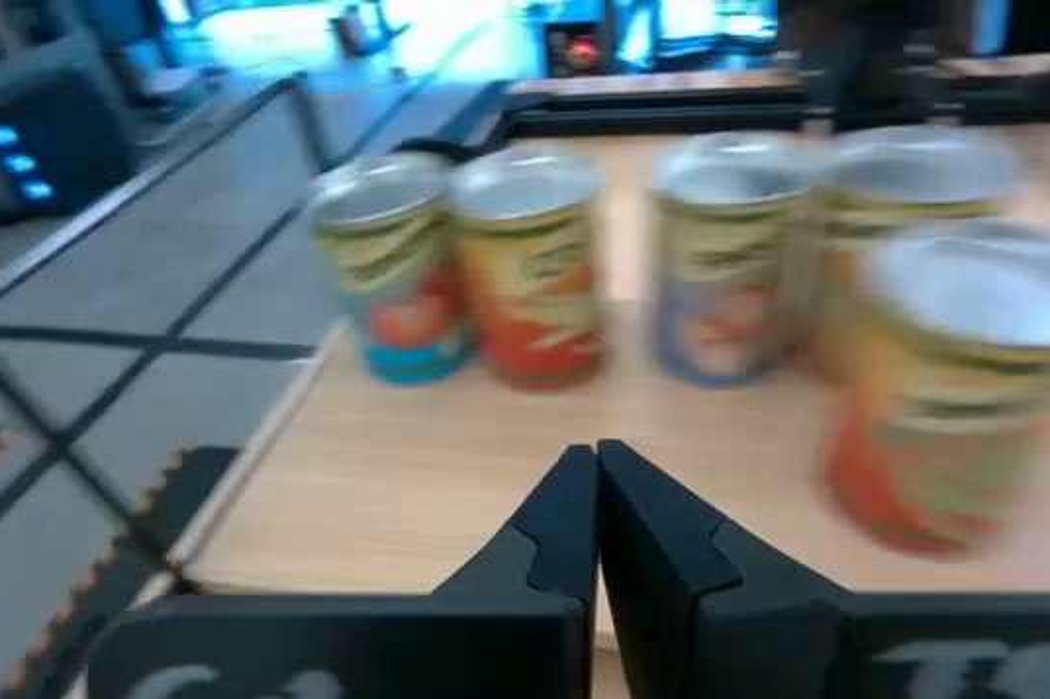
### To pick up the tomato can at (x=994, y=306), how wide is it across?
[1] 32 mm
[2] 15 mm
[3] 139 mm
[4] 66 mm
[4] 66 mm

### I need to know which of the corn can at (x=911, y=175) and the tomato can at (x=994, y=306) is farther from the camera.
[1] the corn can
[2] the tomato can
[1] the corn can

### The length of the tomato can at (x=994, y=306) is what?
[1] 113 mm
[2] 50 mm
[3] 33 mm
[4] 75 mm
[1] 113 mm

